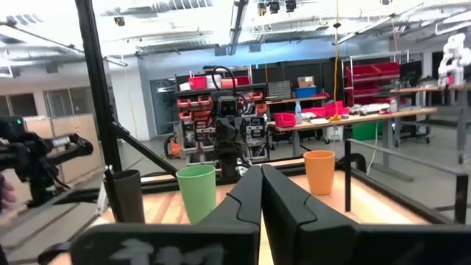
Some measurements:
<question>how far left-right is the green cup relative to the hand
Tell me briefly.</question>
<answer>8.8 centimetres left, approximately.</answer>
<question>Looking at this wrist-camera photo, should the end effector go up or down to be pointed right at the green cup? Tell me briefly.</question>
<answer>Down from the camera's view.</answer>
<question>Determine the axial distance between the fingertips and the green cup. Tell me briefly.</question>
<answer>About 32.5 centimetres, forward only.</answer>
